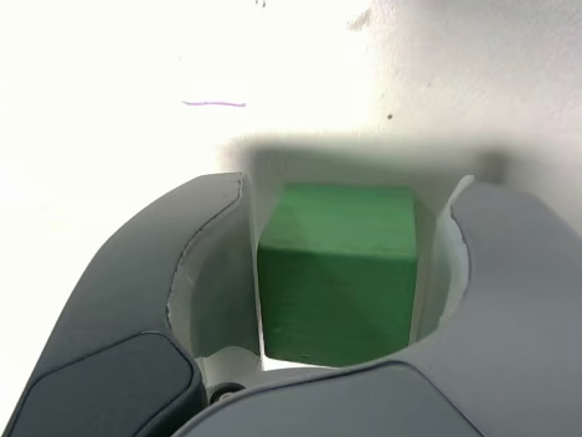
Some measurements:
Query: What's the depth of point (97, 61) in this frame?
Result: 14.9cm.
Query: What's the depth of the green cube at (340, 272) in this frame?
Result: 12.5cm.
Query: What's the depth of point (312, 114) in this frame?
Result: 14.7cm.
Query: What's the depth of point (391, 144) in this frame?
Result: 14.7cm.
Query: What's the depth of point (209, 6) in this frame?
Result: 13.6cm.
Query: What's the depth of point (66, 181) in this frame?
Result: 17.4cm.
